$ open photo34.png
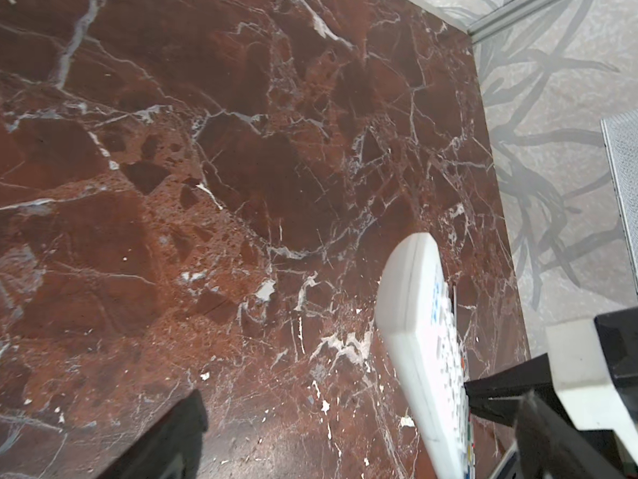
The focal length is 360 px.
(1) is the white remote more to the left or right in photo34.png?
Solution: right
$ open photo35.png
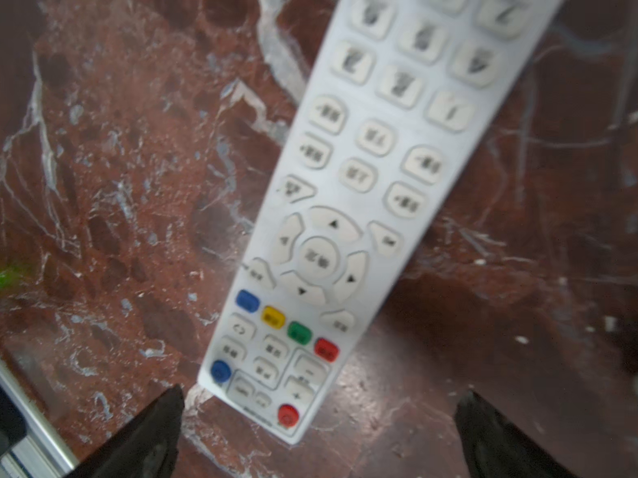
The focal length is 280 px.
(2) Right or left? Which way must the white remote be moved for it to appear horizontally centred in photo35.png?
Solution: left
